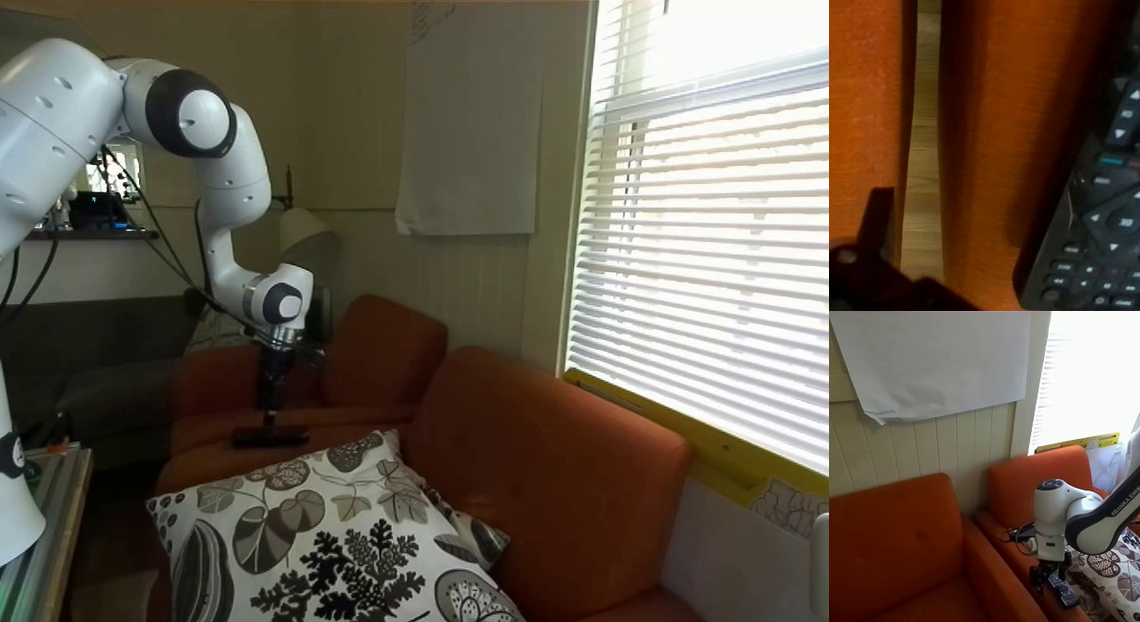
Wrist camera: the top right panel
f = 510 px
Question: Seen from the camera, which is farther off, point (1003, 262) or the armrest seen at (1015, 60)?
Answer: point (1003, 262)

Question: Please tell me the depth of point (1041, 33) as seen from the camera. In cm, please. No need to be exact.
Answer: 18

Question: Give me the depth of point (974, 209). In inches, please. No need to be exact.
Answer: 9

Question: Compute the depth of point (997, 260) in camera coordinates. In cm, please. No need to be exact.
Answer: 24

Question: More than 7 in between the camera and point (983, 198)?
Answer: Yes.

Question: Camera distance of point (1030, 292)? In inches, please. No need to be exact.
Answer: 8

